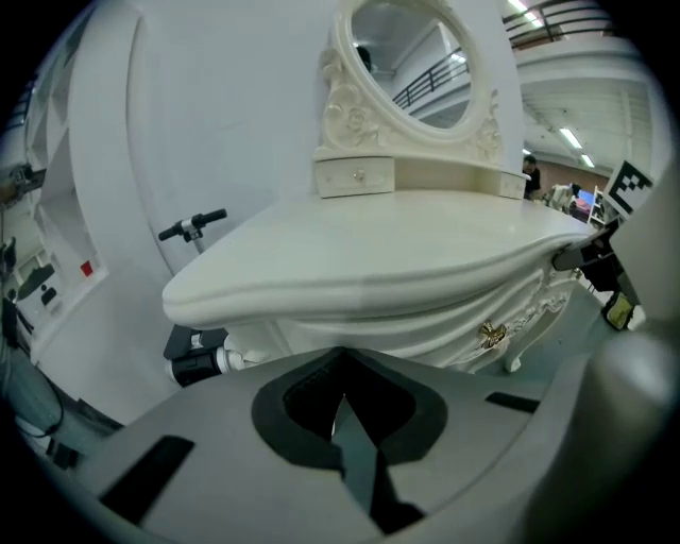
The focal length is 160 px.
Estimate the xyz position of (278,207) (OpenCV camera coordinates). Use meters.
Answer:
(-0.127, -0.125, 0.296)

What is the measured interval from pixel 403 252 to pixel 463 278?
0.143 ft

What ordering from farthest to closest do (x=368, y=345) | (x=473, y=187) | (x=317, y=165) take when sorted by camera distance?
(x=473, y=187) > (x=317, y=165) > (x=368, y=345)

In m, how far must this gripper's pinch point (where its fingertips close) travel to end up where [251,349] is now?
0.10

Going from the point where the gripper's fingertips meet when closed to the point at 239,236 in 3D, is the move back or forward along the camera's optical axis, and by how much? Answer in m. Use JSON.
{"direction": "forward", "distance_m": 0.049}

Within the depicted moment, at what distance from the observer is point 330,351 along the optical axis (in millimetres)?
99

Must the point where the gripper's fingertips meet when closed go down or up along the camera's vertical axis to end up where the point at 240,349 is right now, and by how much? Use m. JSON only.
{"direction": "down", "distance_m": 0.026}

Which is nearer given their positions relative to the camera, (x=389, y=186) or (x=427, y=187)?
(x=389, y=186)

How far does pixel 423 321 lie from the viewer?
103 mm

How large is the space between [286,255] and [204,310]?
6.5 cm

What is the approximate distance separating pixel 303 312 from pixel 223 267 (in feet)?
0.27

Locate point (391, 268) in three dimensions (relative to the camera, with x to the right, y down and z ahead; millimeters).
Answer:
(25, -1, 79)

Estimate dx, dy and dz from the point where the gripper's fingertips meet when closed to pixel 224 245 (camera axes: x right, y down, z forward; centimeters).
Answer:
(-12.9, -7.8, 3.3)

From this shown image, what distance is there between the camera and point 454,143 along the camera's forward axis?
1.176 feet

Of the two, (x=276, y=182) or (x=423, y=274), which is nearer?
(x=423, y=274)

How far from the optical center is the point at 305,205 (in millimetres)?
274

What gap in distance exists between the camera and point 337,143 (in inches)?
13.69

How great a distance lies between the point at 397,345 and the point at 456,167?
1.683 feet

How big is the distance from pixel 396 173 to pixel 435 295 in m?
0.41

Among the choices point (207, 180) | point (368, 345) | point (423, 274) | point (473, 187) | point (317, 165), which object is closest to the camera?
point (423, 274)

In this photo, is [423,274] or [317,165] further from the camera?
[317,165]

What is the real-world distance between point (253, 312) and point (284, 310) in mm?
24

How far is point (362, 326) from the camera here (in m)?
0.10

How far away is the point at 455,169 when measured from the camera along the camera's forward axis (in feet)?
1.19

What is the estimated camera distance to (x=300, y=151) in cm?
36.3

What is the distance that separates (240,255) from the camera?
0.12m

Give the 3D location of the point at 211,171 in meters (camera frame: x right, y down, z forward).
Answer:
(-0.374, -0.283, 0.340)
